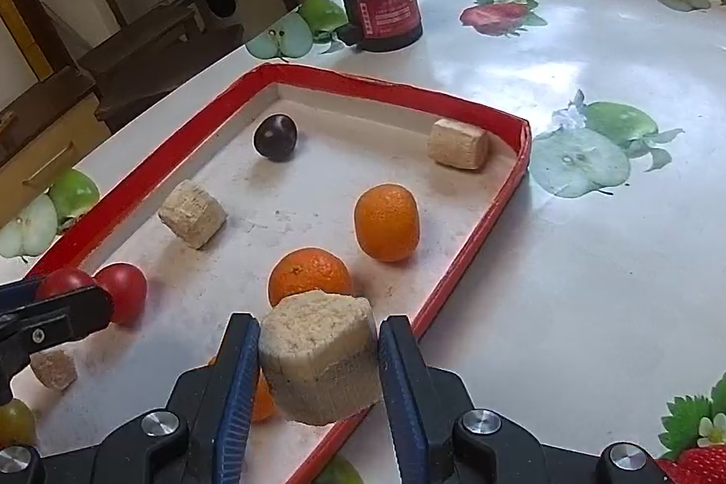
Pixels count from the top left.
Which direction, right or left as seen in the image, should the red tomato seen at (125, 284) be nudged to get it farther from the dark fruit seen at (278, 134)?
Left.
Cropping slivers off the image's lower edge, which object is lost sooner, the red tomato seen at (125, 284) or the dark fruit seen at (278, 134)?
The red tomato.
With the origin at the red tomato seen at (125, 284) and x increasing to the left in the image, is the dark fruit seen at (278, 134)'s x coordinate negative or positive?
Negative.
